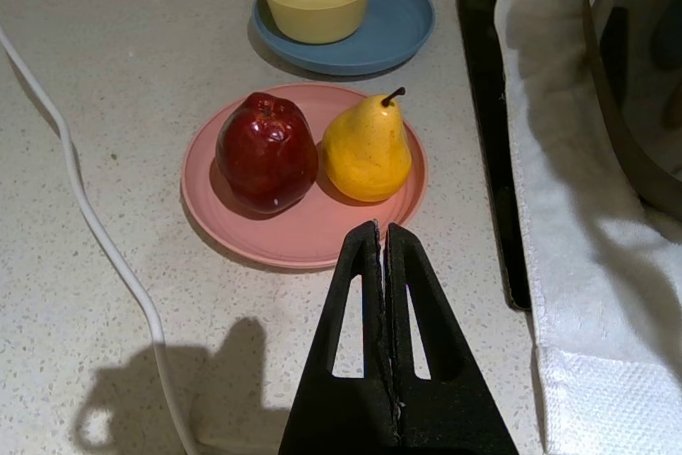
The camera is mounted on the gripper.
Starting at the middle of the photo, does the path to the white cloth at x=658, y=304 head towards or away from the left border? Away from.
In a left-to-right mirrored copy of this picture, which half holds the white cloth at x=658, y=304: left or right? Left.
